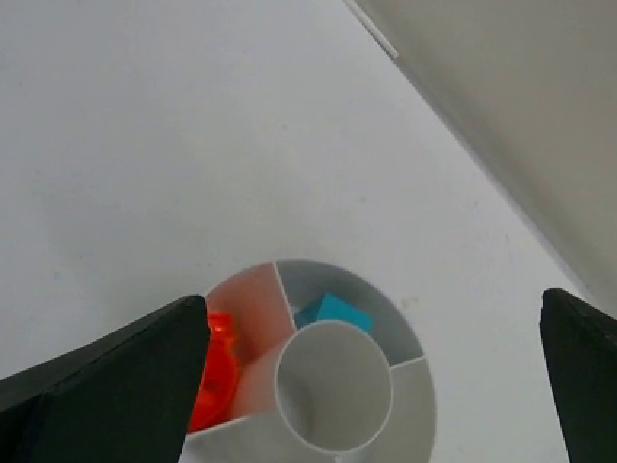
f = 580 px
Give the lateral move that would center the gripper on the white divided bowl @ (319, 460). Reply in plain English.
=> The left-right offset of the white divided bowl with respect to the end effector is 2.9 cm left.
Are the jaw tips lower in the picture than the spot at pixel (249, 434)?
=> No.
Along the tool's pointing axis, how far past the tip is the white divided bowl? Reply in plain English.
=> Depth-wise, along the approach, the white divided bowl lies in front of the fingers by 0.7 cm.
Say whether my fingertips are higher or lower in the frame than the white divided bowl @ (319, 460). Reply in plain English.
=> The fingertips are higher in the frame.
